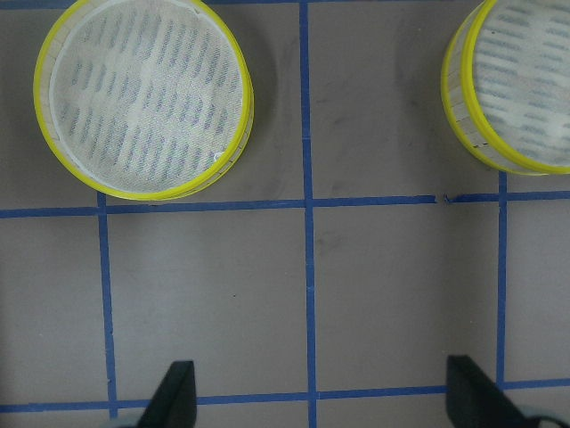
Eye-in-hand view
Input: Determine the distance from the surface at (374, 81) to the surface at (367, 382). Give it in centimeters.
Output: about 36.6 cm
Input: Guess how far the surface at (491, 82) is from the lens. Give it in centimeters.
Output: about 47.1 cm
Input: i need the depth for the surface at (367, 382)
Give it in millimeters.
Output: about 510 mm
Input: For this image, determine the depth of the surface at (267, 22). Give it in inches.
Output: about 18.6 in
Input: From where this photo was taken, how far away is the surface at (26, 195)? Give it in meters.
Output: about 0.477 m
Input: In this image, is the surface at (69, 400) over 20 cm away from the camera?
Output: yep
